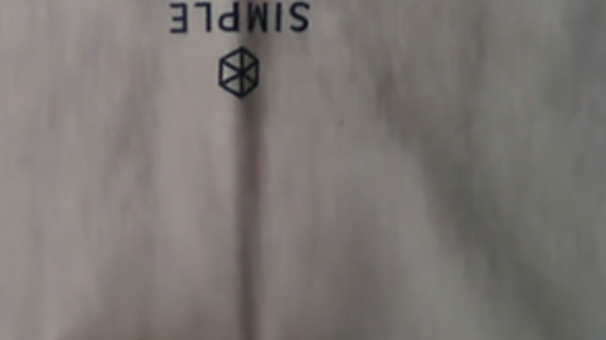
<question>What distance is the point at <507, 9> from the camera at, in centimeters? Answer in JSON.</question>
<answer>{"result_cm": 35.5}</answer>
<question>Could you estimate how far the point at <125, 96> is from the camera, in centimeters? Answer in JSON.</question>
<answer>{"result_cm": 33.8}</answer>
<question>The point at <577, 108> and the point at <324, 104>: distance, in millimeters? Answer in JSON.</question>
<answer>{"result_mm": 93}</answer>
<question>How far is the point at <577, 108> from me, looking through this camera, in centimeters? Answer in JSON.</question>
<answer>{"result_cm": 35.9}</answer>
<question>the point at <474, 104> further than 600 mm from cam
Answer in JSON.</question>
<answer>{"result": false}</answer>
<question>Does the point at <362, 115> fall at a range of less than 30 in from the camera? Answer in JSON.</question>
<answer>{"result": true}</answer>
